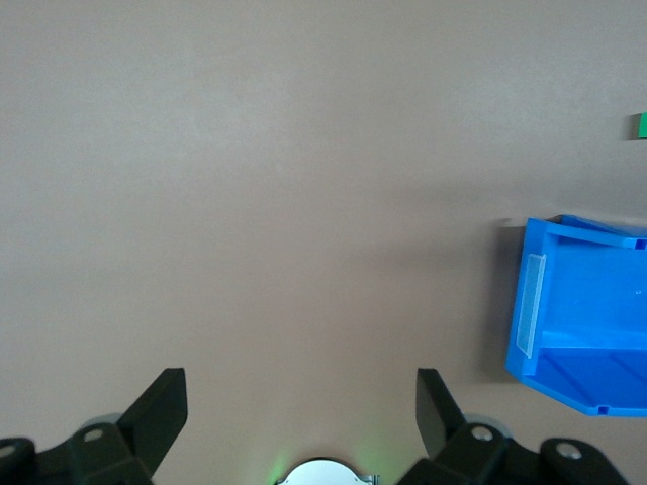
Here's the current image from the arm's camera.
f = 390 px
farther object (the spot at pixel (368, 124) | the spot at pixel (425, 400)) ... the spot at pixel (368, 124)
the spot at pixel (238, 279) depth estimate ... 630 mm
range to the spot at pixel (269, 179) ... 591 mm
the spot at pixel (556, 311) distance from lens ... 630 mm
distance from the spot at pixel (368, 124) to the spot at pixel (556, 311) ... 425 mm
